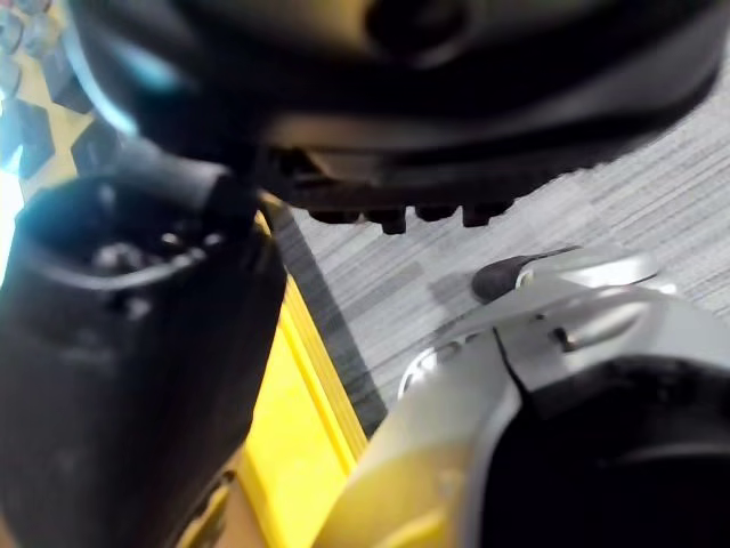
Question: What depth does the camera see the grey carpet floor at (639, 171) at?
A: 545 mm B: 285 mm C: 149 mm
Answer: A: 545 mm

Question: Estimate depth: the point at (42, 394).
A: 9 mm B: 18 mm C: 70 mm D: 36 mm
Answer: D: 36 mm

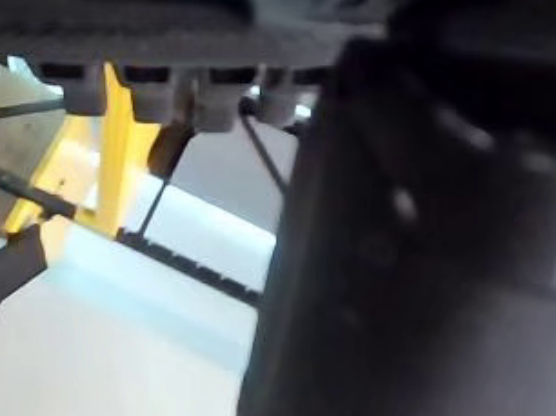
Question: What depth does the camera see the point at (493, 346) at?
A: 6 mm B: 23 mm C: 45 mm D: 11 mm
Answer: C: 45 mm

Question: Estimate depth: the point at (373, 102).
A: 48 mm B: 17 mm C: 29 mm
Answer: A: 48 mm

